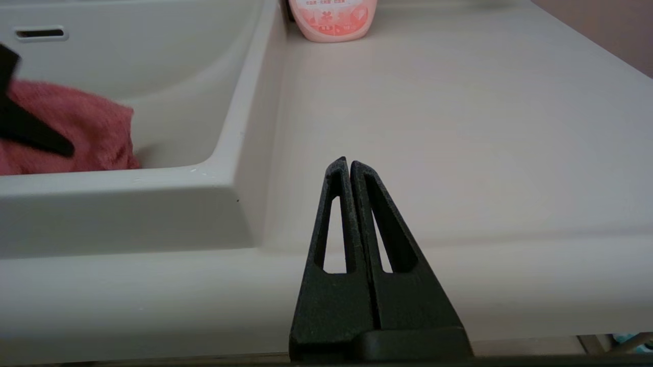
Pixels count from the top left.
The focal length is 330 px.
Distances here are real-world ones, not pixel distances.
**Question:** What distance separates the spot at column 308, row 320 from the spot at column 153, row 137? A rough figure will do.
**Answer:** roughly 37 cm

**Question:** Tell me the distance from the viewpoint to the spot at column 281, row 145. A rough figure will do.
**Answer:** Looks like 28 cm.

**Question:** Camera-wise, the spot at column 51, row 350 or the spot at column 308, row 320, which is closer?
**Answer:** Closer: the spot at column 308, row 320

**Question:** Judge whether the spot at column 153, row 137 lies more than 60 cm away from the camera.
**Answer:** no

